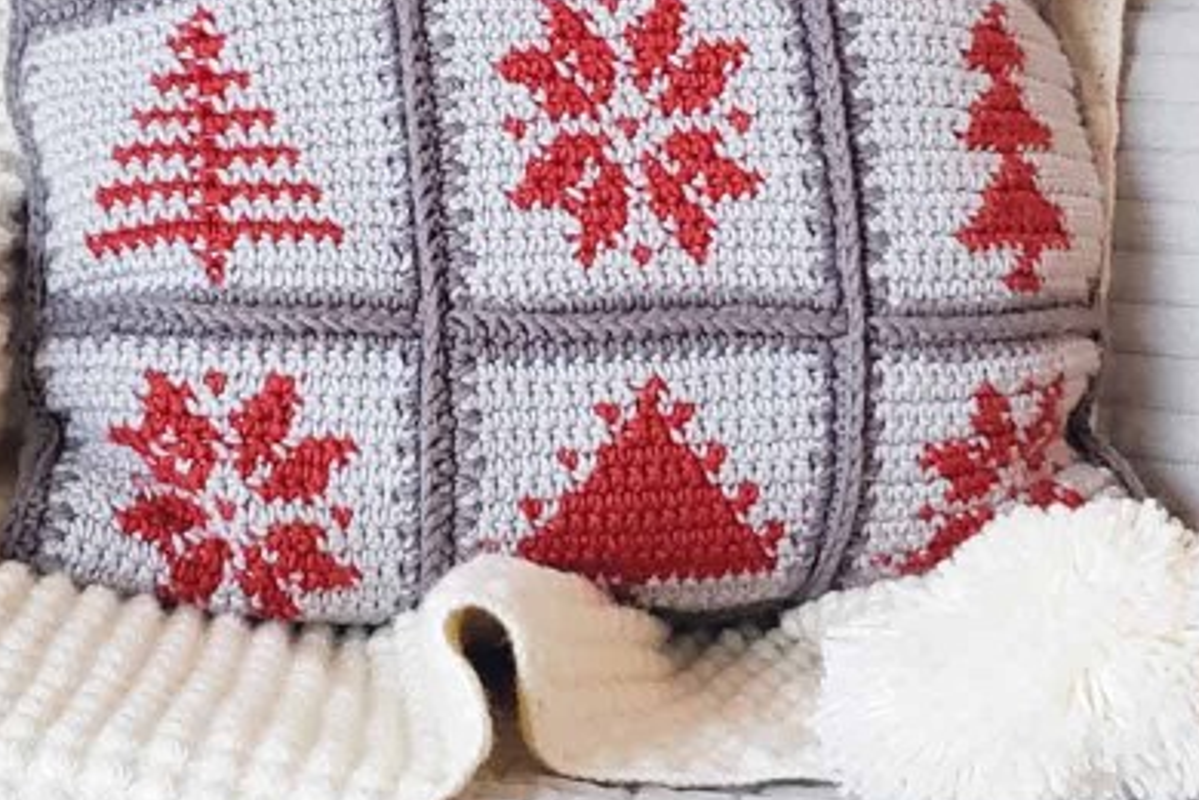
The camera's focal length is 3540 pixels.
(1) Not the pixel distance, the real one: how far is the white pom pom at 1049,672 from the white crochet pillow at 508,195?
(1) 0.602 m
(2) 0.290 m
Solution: (2)
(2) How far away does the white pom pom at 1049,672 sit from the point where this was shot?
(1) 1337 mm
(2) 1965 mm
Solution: (1)
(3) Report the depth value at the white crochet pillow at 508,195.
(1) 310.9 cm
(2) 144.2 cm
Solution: (2)
